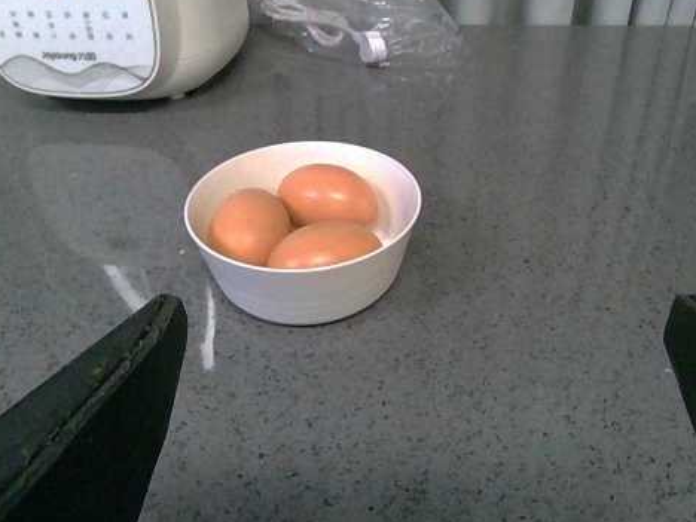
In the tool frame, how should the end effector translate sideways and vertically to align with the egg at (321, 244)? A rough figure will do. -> 3 centimeters left, 9 centimeters down
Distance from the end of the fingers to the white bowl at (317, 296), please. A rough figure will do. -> 17 centimeters
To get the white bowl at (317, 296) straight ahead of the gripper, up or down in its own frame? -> down
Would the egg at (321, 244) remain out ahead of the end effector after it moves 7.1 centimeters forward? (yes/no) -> yes
